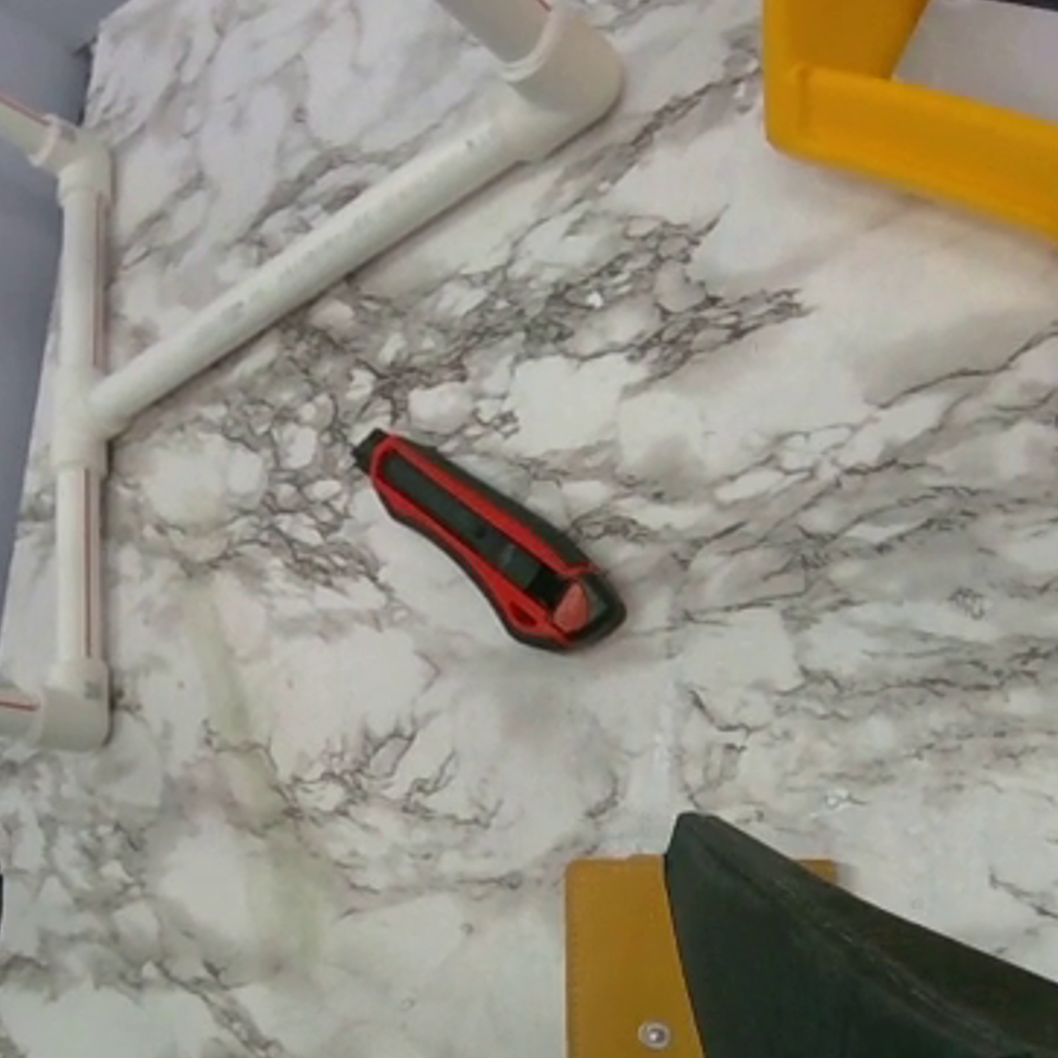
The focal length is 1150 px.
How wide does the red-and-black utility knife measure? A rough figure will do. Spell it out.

three centimetres

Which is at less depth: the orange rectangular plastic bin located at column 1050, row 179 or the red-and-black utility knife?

the orange rectangular plastic bin

